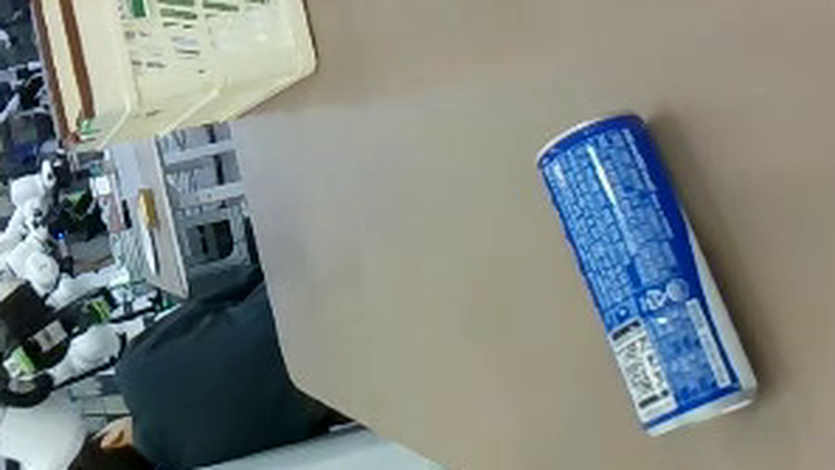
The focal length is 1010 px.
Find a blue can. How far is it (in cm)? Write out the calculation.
Pixel: (656, 296)
Edge pixels: (588, 125), (705, 417)
Apparent span = sqrt((705 - 588)^2 + (417 - 125)^2) = 315 px
True span ≈ 13.1 cm
Distance from the camera = focal length * true span / apparent span = 1010 * 13.1 / 315 = 42.0 cm
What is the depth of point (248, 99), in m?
0.948
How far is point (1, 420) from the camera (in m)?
1.055
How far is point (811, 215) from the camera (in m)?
0.359
